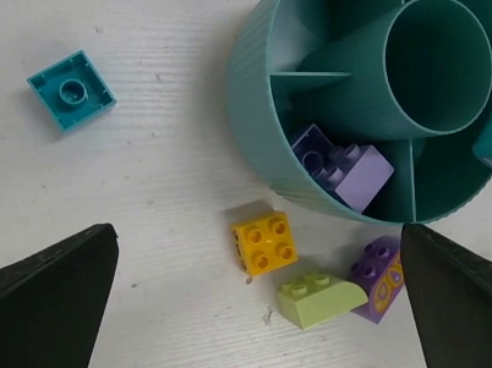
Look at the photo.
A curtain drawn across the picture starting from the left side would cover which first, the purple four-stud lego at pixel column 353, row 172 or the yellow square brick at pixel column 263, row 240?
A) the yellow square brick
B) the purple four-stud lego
A

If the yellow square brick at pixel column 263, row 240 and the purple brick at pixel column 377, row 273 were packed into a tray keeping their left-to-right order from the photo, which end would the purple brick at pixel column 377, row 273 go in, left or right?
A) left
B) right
B

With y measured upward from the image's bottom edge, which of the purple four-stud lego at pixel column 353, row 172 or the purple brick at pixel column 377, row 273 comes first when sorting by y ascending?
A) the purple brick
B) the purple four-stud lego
A

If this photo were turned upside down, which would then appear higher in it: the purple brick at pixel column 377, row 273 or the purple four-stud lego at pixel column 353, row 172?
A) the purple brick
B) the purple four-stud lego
A

